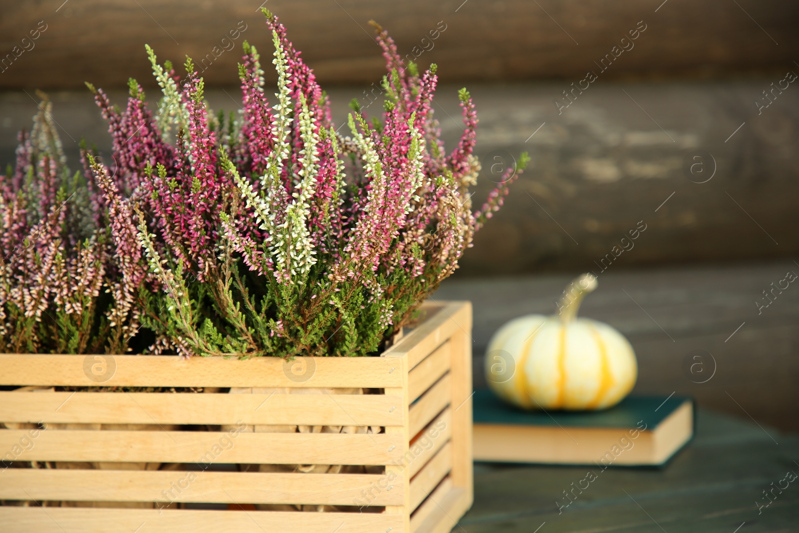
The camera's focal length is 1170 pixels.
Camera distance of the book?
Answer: 742 mm
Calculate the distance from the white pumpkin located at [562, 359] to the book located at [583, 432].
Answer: 53 mm
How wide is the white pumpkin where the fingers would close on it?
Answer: 98 mm
